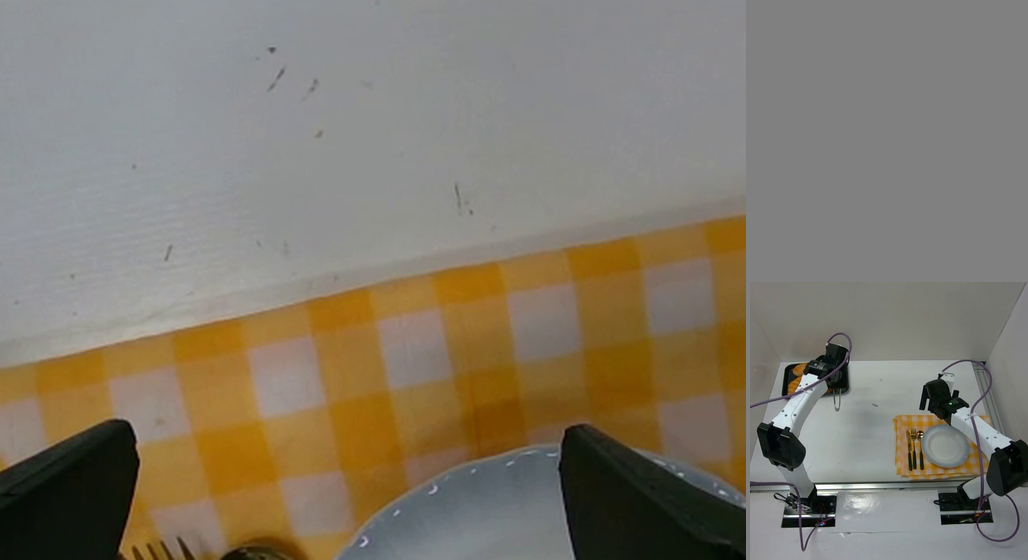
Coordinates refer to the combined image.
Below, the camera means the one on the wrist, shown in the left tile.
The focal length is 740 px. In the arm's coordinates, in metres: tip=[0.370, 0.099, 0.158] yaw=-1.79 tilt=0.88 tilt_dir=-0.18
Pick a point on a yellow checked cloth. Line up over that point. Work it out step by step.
Yellow checked cloth: at (508, 332)
Spot straight below the gripper: (376, 399)
Gap right in the picture ≈ 0.048 m
Gap up in the picture ≈ 0.024 m
Picture right, in the arm's axes = (cos(yaw), sin(yaw)) = (cos(-1.79), sin(-1.79)) = (-0.217, -0.976)
Picture up, in the arm's axes = (-sin(yaw), cos(yaw)) = (0.976, -0.217)
Move = gap right · picture right + gap up · picture up = 0.048 · (-0.217, -0.976) + 0.024 · (0.976, -0.217) = (0.013, -0.052) m
Goal = tip + move = (0.370, 0.099) + (0.013, -0.052) = (0.383, 0.047) m
Distance to move = √(0.013² + (-0.052)²) = 0.054 m
Lined up already (within 0.02 m)? 0.054 ≥ 0.02, so no
